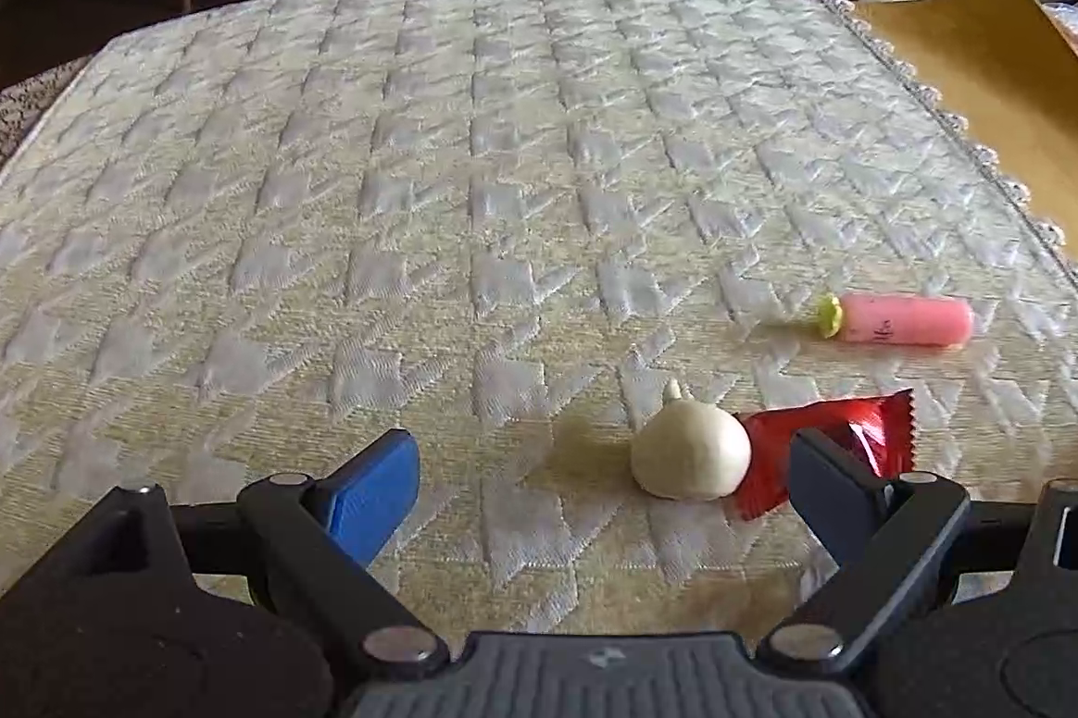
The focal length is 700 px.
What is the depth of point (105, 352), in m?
0.186
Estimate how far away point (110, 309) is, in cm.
19.9
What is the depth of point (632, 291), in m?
0.239
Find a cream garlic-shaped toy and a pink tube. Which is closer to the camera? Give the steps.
Cream garlic-shaped toy: at (691, 454), depth ≈ 17.0 cm
Pink tube: at (904, 320), depth ≈ 22.6 cm
Compare the depths: 17.0 < 22.6
Closer: cream garlic-shaped toy
